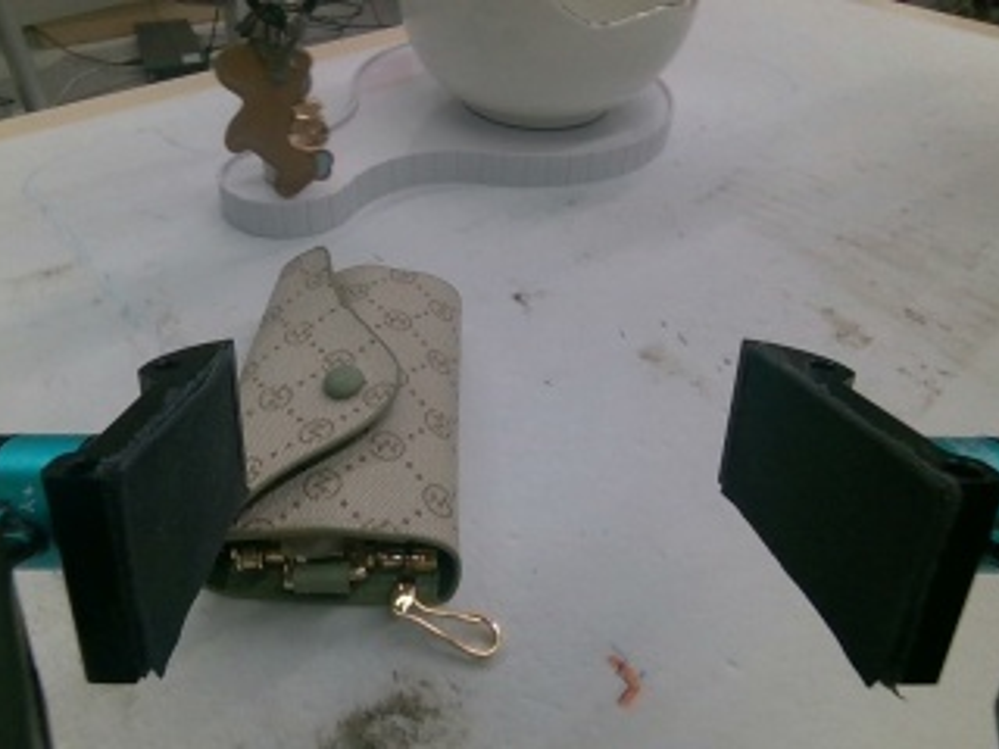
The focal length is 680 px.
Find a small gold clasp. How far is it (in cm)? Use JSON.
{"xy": [407, 603], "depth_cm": 15.4}
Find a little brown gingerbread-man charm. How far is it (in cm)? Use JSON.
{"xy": [260, 67], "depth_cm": 24.2}
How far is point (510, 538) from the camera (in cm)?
17.4
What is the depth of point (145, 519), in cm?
7.3
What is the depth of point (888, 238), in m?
0.29
